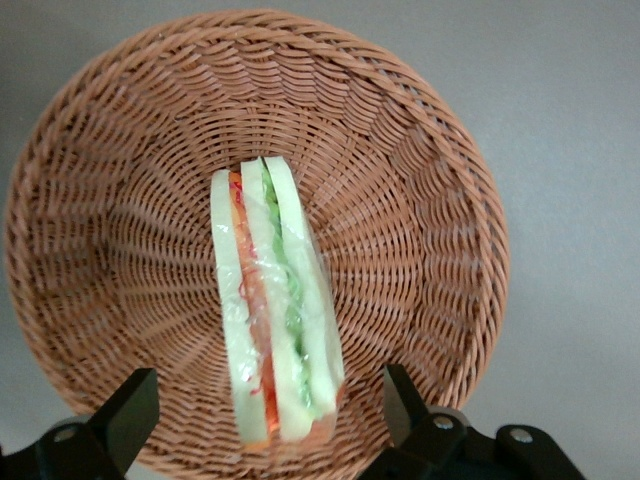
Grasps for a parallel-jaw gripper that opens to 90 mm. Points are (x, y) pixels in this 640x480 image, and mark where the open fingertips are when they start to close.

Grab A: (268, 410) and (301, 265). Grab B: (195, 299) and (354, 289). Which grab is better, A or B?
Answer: B

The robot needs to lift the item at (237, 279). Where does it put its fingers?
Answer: [[204, 358], [367, 320]]

